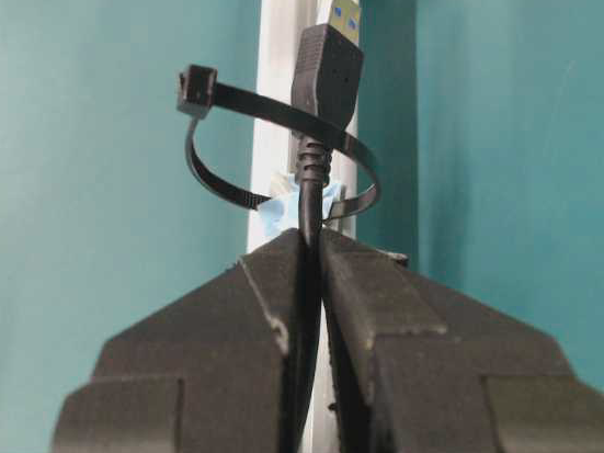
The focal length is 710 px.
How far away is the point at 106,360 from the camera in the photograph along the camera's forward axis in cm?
7.5

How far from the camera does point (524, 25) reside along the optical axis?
0.24 meters

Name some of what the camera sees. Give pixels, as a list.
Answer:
- wire (312, 229)

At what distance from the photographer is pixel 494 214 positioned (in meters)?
0.22

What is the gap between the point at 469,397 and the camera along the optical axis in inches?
2.79

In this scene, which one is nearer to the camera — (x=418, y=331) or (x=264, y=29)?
(x=418, y=331)

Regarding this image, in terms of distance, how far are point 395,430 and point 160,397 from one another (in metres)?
0.02

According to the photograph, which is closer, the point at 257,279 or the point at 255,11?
the point at 257,279

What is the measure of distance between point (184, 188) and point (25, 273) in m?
0.06

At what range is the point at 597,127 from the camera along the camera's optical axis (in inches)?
8.98

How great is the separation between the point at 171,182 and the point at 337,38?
3.48 inches

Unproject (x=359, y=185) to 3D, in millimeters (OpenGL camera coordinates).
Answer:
(18, 13, -225)

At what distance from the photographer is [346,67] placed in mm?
169

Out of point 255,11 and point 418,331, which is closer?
point 418,331

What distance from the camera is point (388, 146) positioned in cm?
23.0

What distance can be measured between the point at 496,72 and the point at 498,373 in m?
0.18

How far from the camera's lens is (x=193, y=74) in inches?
4.95

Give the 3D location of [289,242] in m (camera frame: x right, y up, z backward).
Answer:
(-0.002, -0.003, -0.140)
